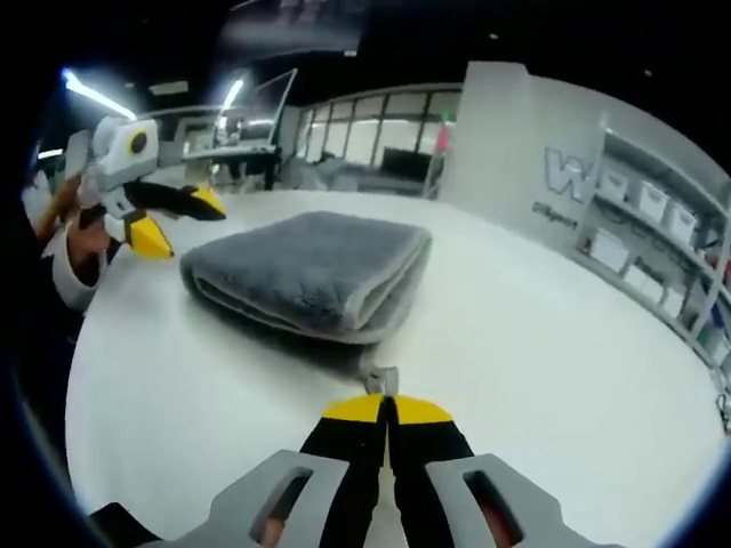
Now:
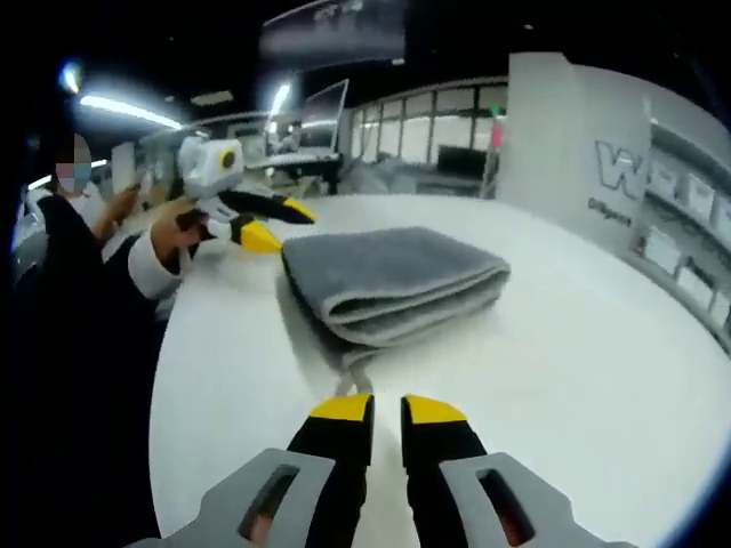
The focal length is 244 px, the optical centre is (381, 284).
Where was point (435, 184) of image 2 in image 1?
[377, 185]
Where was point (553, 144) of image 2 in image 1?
[501, 149]
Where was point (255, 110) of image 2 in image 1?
[208, 103]
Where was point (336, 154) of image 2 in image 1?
[273, 147]
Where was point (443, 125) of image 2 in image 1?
[391, 128]
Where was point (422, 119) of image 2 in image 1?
[370, 121]
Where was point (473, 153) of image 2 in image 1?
[418, 156]
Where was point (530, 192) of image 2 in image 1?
[473, 195]
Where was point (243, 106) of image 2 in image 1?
[197, 98]
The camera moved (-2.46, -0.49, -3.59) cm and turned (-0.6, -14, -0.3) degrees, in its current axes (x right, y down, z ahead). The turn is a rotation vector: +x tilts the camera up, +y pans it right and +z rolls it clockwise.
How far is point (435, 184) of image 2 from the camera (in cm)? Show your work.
Match in image 1: (377, 185)
Lens distortion: too large to triangulate
Depth by eye ~ 225.3 cm
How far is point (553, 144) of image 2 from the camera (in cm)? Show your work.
Match in image 1: (501, 149)
Lens distortion: too large to triangulate
Depth by eye ~ 186.0 cm
